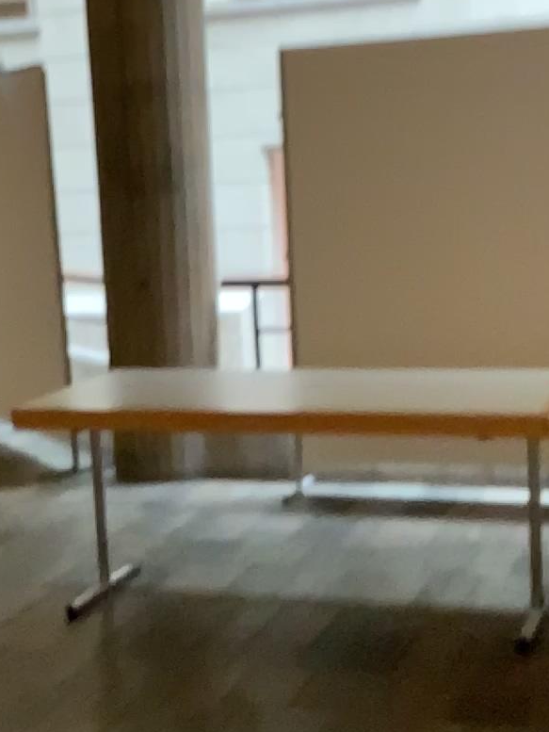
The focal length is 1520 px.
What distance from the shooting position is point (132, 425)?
15.5 feet

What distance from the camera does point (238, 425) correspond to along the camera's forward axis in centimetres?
466

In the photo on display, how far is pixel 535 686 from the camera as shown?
13.8ft

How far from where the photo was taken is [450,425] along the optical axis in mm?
4520

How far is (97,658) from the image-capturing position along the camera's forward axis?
4.57 meters

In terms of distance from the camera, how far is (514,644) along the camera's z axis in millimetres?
4566
